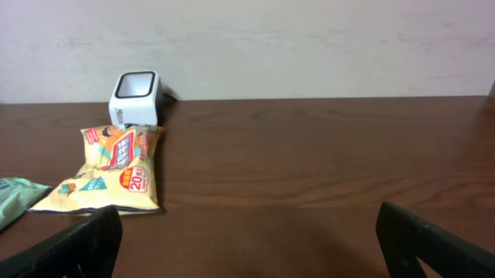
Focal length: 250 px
### In the left-right direction, how far is the snack bag seen at [112, 181] from the fingers?
16.0 centimeters left

### Tell me the along-axis distance from the gripper's tips to the snack bag seen at [112, 181].
17.8 centimeters

